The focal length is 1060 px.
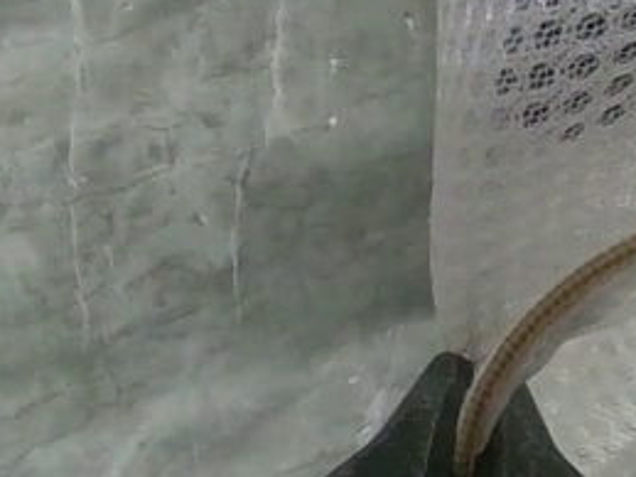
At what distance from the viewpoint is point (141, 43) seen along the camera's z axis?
15.9cm

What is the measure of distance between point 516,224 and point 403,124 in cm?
6.4

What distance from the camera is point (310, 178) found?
6.78 inches

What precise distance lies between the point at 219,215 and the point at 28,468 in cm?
5.0

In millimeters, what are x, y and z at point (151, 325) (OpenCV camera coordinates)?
(-25, 14, 173)

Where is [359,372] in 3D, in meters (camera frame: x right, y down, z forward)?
(0.008, 0.023, 0.186)

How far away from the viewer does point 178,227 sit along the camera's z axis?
0.556 feet

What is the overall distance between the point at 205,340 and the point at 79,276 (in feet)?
0.072

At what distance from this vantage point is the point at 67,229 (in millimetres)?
165

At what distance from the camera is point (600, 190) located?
0.335ft

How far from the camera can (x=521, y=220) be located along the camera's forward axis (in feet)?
0.366

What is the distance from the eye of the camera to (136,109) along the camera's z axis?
16.2 centimetres

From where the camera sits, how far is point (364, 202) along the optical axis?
0.577ft

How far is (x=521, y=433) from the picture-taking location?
10.8 centimetres

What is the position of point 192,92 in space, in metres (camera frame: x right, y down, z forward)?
(-0.018, -0.022, 0.163)

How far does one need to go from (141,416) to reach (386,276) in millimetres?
45
